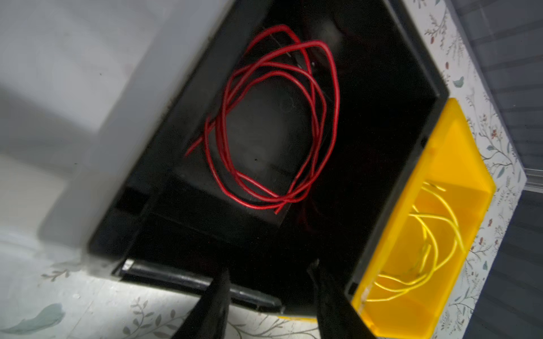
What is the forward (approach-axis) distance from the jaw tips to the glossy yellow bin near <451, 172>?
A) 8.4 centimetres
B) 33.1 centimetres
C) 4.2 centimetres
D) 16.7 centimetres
A
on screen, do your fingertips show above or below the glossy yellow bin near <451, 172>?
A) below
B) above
A
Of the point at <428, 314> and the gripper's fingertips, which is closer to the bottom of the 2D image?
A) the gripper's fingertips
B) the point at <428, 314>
B
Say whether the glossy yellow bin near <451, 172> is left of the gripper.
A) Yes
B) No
B
